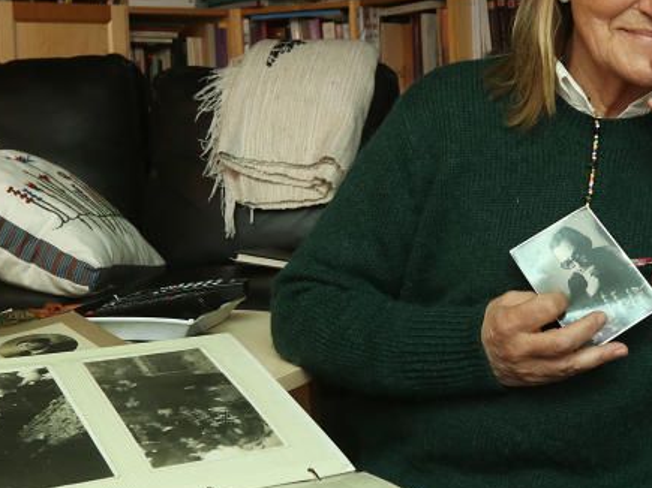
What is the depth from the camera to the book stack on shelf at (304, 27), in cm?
398.8
